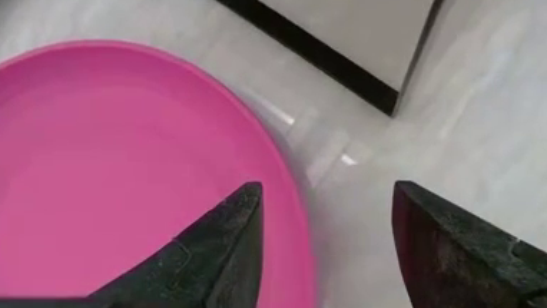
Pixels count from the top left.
Q: In the direction the gripper is pointing, how far off is the pale pink plate at <95, 143> in inches? Tell me briefly.
A: 4.1 inches or so.
Q: Is the pale pink plate at <95, 143> left or right of the gripper, and by how much in inches? Tell me briefly.
A: Best guess: 4.0 inches to the left.
